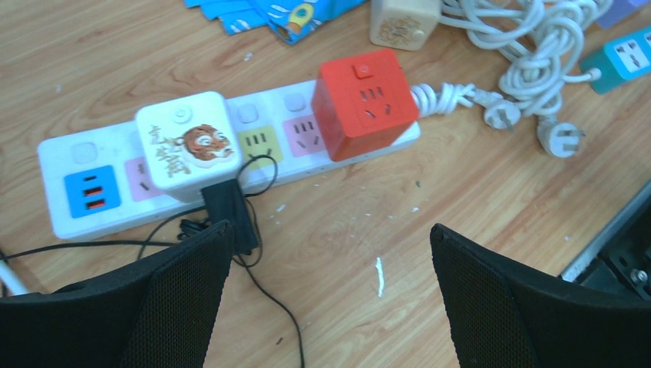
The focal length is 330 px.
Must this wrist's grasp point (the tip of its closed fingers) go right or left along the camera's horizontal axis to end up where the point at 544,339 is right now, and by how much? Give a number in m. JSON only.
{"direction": "right", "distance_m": 0.046}

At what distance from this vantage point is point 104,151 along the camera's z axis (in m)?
0.251

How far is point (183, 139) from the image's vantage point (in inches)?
8.04

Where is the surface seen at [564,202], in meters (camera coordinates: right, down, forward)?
(0.245, 0.015, 0.344)

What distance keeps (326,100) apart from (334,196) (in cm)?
9.8

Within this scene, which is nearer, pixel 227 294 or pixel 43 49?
pixel 227 294

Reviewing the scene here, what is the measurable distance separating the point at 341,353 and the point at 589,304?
247 mm

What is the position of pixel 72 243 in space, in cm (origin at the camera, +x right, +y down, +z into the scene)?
(-19.9, 4.3, 25.2)

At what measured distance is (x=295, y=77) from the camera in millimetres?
325

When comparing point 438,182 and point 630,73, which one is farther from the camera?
point 630,73

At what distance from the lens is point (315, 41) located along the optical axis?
0.338m

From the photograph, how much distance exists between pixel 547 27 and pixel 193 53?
0.342 m

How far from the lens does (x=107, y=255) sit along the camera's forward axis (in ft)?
0.859

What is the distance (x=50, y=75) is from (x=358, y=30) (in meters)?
0.291

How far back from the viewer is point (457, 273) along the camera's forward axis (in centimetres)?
11.7

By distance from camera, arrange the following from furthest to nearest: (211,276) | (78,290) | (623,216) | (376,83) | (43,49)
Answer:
(623,216) > (43,49) > (376,83) > (211,276) > (78,290)

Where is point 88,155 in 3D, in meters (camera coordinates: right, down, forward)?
(-0.184, -0.024, 0.248)

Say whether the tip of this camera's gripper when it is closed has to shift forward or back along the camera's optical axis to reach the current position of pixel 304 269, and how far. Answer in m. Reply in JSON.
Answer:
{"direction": "forward", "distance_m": 0.136}

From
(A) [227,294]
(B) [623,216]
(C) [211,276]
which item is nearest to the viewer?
(C) [211,276]

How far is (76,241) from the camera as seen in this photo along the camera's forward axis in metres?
0.258

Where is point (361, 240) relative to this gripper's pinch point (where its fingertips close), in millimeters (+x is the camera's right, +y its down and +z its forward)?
(28, 29, 150)

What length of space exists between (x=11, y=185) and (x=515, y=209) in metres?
0.447

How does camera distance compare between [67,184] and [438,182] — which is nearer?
[67,184]

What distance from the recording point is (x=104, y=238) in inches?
10.39

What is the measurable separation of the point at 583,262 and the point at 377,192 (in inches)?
8.88

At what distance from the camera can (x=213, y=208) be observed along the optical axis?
0.717ft

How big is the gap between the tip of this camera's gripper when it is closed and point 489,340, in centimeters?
7.6
